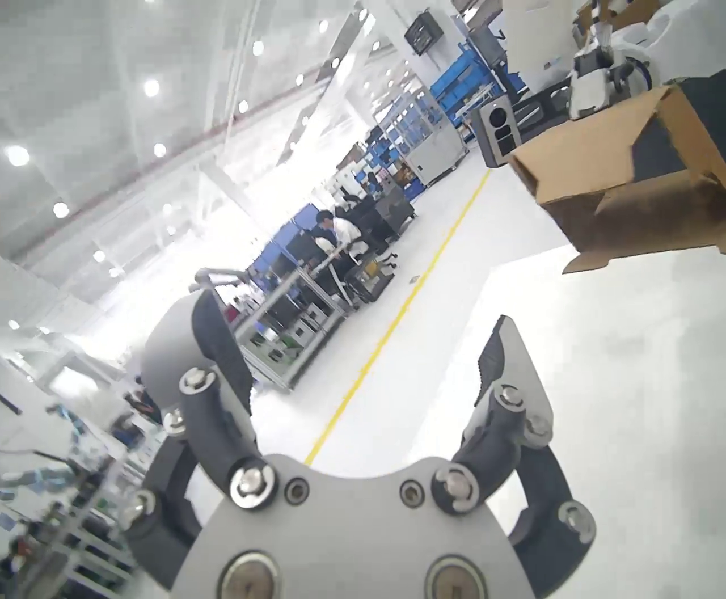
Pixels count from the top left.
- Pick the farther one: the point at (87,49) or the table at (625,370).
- The point at (87,49) is further.
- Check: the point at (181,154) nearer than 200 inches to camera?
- Nope.
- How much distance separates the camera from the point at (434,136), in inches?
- I'd estimate 206.3 inches.
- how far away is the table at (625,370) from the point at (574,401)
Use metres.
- That's roughly 0.078 metres.
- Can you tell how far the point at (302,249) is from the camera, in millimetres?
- Depth: 3230 millimetres.
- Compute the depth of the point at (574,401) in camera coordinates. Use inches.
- Roughly 14.4 inches from the viewpoint.
